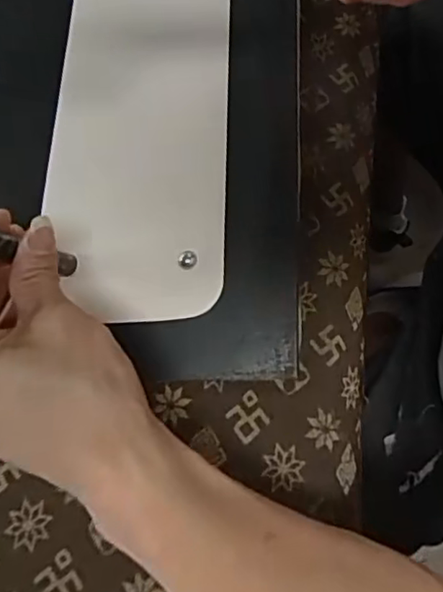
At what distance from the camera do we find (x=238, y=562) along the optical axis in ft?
0.908

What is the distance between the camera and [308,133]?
0.378 meters

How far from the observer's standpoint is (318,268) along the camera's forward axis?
1.209 feet

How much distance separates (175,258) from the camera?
0.376m

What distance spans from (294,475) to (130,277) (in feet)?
0.504

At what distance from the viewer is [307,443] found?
36.2cm

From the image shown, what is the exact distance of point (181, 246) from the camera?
0.376 meters

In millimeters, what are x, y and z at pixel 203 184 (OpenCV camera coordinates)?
(-11, -79, 376)

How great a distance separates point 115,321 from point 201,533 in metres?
0.142

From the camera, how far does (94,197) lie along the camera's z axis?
1.260 ft

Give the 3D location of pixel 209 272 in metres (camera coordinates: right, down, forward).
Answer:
(-0.005, -0.021, 0.370)

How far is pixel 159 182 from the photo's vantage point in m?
0.380

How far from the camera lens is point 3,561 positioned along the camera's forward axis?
0.385 meters

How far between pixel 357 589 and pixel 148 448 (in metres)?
0.107

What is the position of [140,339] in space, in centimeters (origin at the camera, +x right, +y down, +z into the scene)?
(-4.6, 1.9, 37.7)

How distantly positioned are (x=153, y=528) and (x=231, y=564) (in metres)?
0.037
